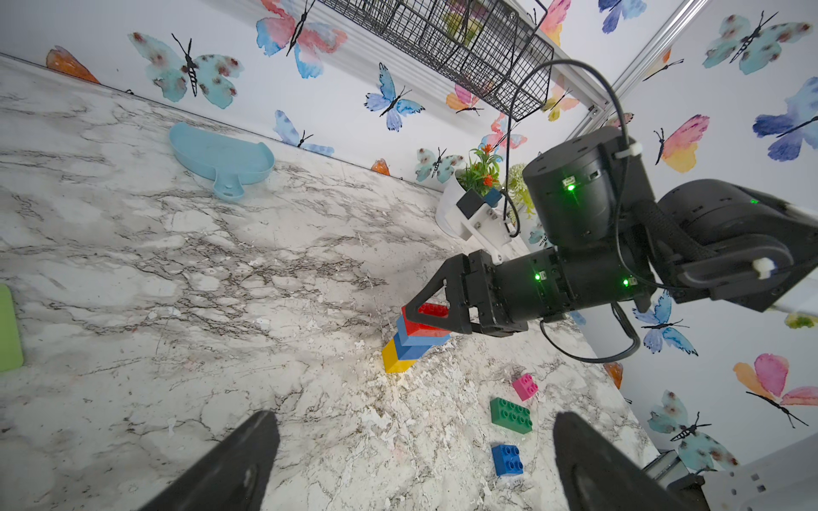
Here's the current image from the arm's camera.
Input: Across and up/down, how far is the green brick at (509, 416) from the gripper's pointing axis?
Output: You'd move 14.7 cm to the right and 30.2 cm down.
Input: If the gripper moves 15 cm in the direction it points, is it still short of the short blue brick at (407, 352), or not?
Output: Yes.
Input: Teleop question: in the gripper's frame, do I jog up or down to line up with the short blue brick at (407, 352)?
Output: Move down.
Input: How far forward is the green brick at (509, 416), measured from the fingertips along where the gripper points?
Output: 22.4 cm or so.
